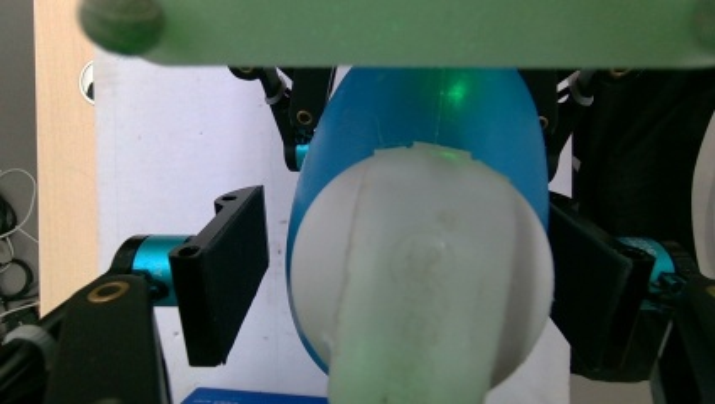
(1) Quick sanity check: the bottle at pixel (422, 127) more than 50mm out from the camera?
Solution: Yep.
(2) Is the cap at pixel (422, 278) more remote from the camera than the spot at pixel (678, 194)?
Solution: Nope.
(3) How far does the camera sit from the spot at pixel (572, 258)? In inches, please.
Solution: About 3.3in.
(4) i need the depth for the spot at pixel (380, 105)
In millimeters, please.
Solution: About 69mm.
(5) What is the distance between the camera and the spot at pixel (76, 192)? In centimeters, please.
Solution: About 43.0cm.
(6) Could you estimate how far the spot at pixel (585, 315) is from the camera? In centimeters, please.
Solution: About 8.0cm.
